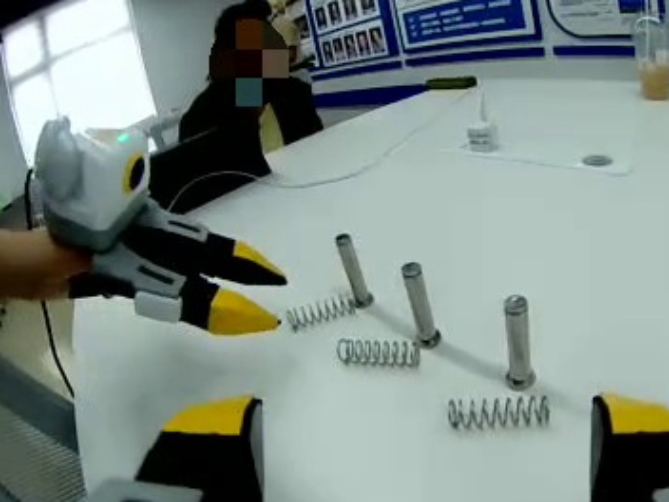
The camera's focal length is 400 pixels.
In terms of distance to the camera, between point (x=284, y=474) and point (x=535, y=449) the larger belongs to point (x=284, y=474).
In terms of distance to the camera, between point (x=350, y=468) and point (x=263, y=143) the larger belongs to point (x=263, y=143).
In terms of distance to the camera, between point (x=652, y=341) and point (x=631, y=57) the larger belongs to point (x=631, y=57).
